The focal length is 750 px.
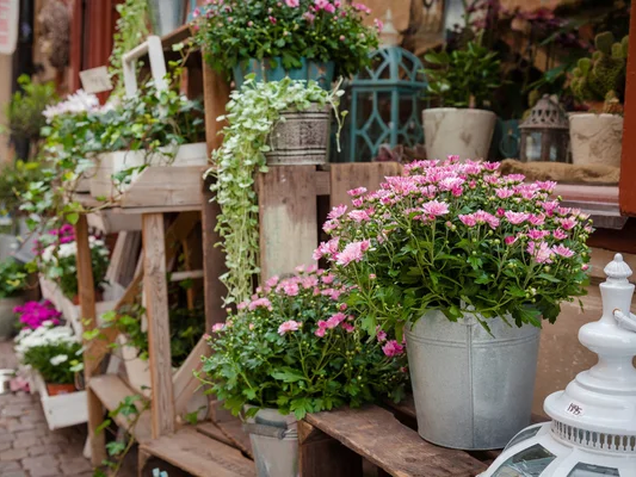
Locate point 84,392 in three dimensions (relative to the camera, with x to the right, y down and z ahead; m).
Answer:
(-1.29, 0.85, 4.17)

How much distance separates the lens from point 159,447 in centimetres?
296

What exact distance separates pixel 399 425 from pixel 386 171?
1.11 metres

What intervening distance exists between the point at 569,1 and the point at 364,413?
2441 mm

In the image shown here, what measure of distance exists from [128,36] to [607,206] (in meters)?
2.71

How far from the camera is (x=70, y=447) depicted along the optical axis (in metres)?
4.29

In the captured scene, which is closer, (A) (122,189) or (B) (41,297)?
(A) (122,189)

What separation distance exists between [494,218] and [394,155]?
169 cm

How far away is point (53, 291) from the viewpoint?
17.4ft

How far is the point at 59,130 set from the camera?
3256 millimetres

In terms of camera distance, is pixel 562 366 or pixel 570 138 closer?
pixel 562 366

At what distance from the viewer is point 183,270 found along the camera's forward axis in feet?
12.9

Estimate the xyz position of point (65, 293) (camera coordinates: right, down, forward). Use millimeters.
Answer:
(-1606, 352, 4790)

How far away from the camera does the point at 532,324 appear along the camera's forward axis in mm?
1694

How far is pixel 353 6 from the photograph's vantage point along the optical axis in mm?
2901

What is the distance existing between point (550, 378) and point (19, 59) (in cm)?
929

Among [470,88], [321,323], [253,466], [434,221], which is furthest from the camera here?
[470,88]

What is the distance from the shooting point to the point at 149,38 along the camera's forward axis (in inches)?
122

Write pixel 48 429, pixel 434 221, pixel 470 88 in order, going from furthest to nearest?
pixel 48 429 > pixel 470 88 > pixel 434 221

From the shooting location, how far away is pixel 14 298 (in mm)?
6586

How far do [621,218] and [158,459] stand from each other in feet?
6.45

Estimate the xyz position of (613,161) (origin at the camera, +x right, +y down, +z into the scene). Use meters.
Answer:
(1.08, -0.28, 2.73)

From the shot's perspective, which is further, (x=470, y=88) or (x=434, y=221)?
(x=470, y=88)
